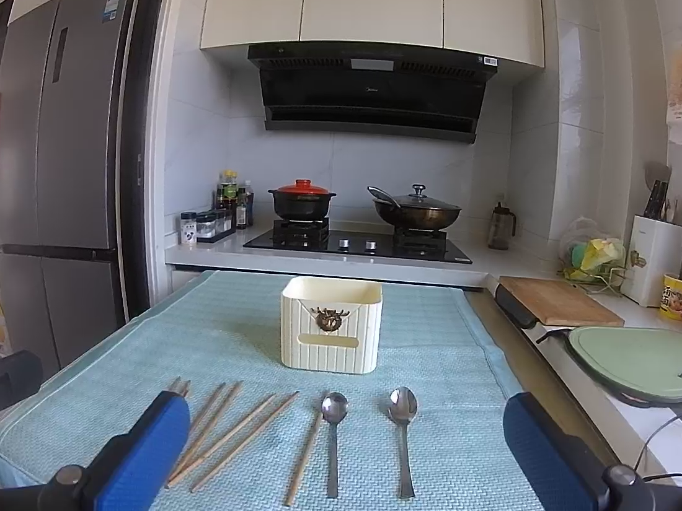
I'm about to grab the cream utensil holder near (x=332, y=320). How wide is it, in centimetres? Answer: ~15.4 cm
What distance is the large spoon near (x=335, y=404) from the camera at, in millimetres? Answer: ~496 mm
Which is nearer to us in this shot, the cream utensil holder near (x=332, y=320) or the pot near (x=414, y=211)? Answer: the cream utensil holder
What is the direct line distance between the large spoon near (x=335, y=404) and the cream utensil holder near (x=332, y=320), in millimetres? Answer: ~142 mm
